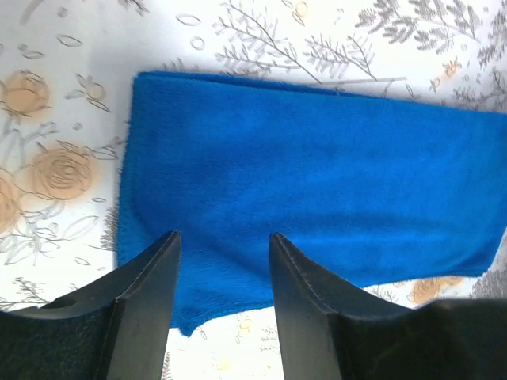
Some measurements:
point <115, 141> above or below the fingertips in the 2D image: above
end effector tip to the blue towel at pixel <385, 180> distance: 15.1 centimeters
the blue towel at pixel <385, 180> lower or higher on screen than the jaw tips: higher
